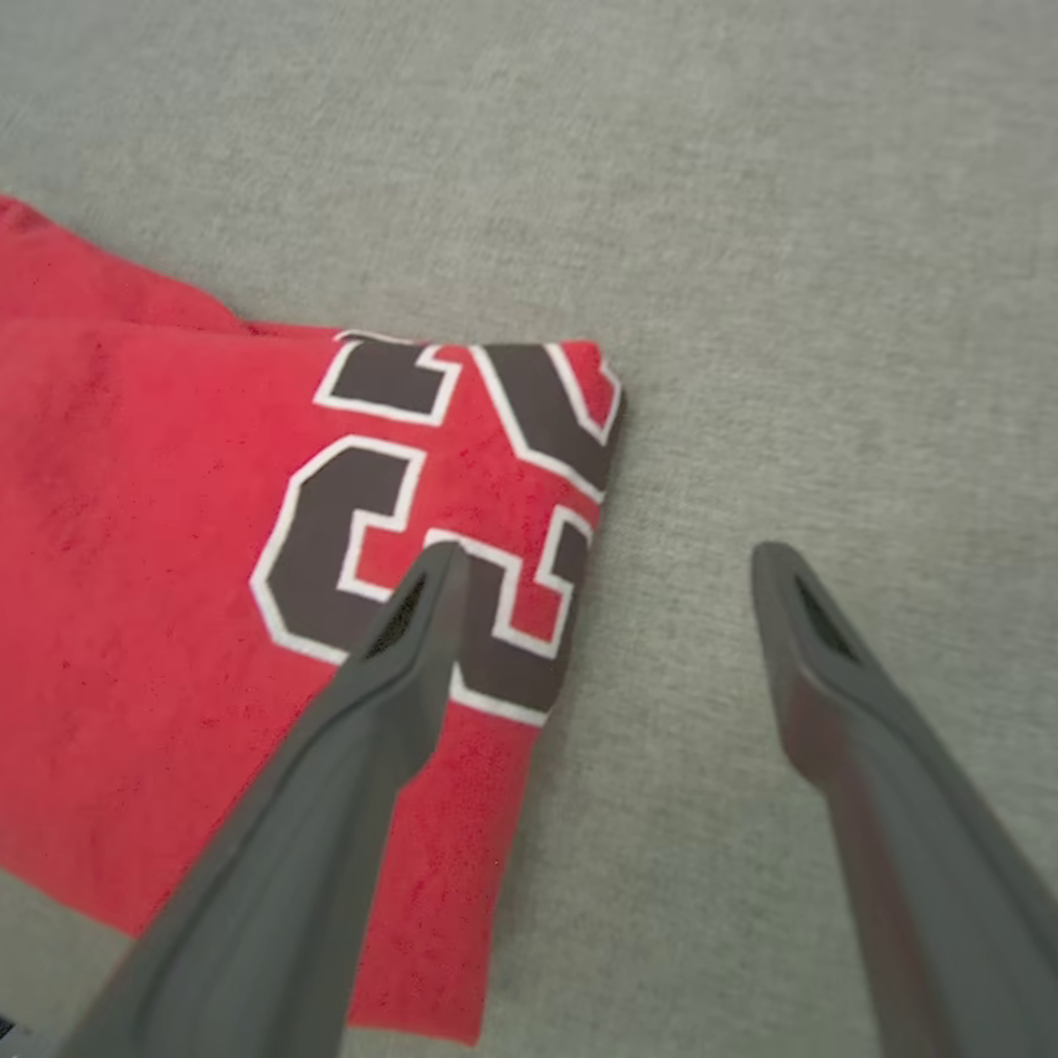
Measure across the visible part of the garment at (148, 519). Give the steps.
Real size ≈ 14.2 cm
Edge pixels: (47, 893), (209, 297)
Size in pixels = √((209 − 47)² + (893 − 297)²) = 618 px
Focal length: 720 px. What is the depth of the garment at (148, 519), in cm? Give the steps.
Depth = focal length × real size ÷ size in pixels = 720 × 14.2 ÷ 618 = 16.5 cm
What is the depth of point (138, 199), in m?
0.224
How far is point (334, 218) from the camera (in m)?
0.209
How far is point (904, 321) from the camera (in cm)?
17.5
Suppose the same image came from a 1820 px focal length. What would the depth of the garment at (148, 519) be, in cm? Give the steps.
Depth = focal length × real size ÷ size in pixels = 1820 × 14.2 ÷ 618 = 41.8 cm
